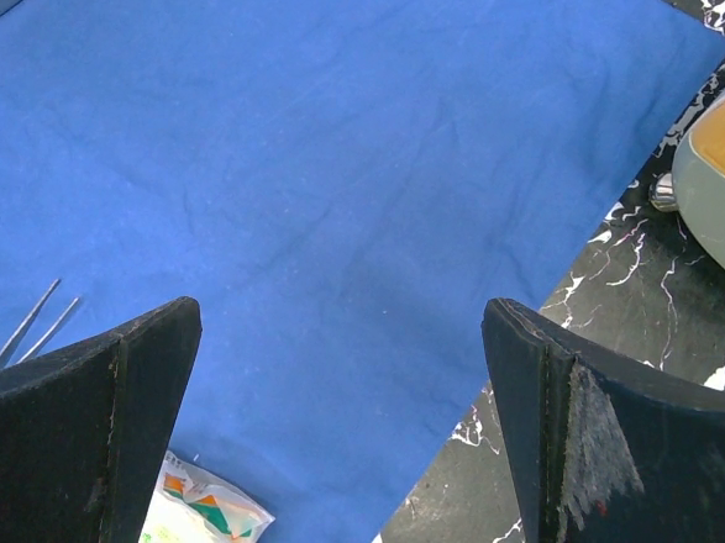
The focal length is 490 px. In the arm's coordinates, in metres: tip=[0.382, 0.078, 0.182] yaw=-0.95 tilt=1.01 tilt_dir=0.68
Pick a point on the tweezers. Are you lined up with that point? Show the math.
Tweezers: pixel (10, 346)
Going straight down, the gripper lands at: (370, 309)
Error right in the image ≈ -0.239 m
Error up in the image ≈ -0.025 m
Image right, in the arm's axes = (cos(yaw), sin(yaw)) = (cos(-0.95), sin(-0.95)) = (0.582, -0.813)
Image up, in the arm's axes = (-sin(yaw), cos(yaw)) = (0.813, 0.582)
Move = error right × image right + error up × image up = -0.239 × (0.582, -0.813) + (-0.025) × (0.813, 0.582) = (-0.159, 0.180) m
Goal = tip + move = (0.382, 0.078) + (-0.159, 0.180) = (0.223, 0.258) m
Distance to move = √((-0.159)² + 0.180²) = 0.240 m
Lined up (within 0.02 m)? 0.240 ≥ 0.02, so no
